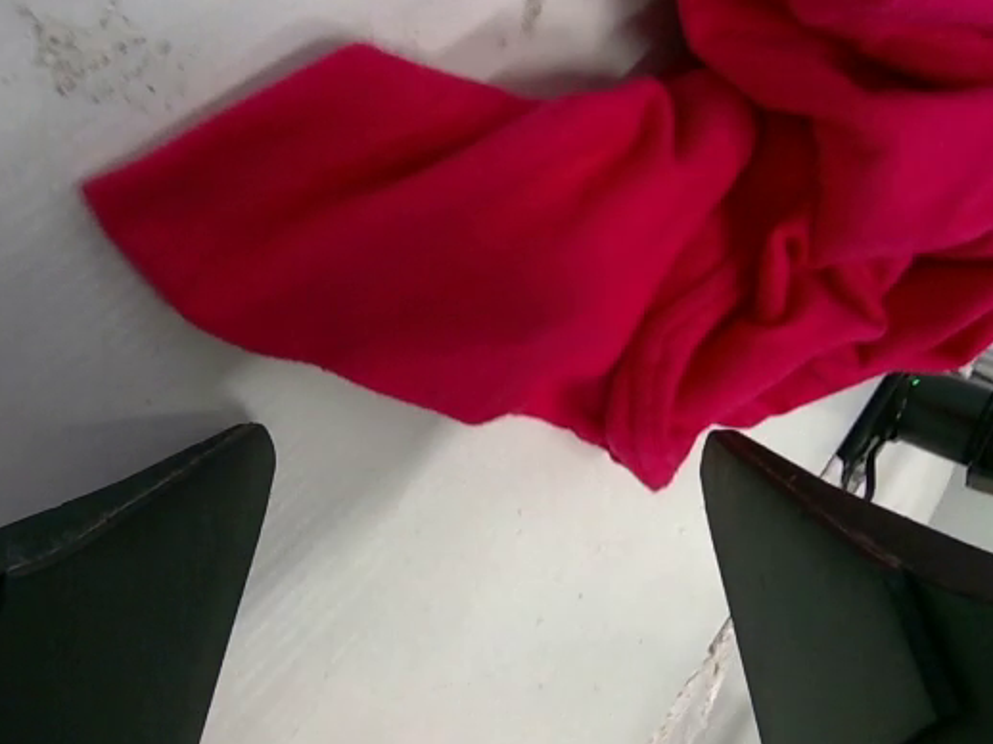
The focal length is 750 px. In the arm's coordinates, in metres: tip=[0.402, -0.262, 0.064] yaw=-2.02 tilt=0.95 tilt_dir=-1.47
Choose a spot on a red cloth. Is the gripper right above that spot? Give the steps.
Red cloth: pixel (643, 263)
Where the gripper would land: (414, 408)
Gap right in the picture ~ 0.053 m
Gap up in the picture ~ 0.024 m
Picture right, in the arm's axes = (cos(yaw), sin(yaw)) = (cos(-2.02), sin(-2.02)) = (-0.434, -0.901)
Picture up, in the arm's axes = (-sin(yaw), cos(yaw)) = (0.901, -0.434)
Move = gap right * picture right + gap up * picture up = 0.053 * (-0.434, -0.901) + 0.024 * (0.901, -0.434) = (-0.001, -0.058) m
Goal = tip + move = (0.402, -0.262) + (-0.001, -0.058) = (0.401, -0.320) m
Distance to move = sqrt((-0.001)**2 + (-0.058)**2) = 0.058 m
Lined up (within 0.02 m)? 0.058 >= 0.02, so no
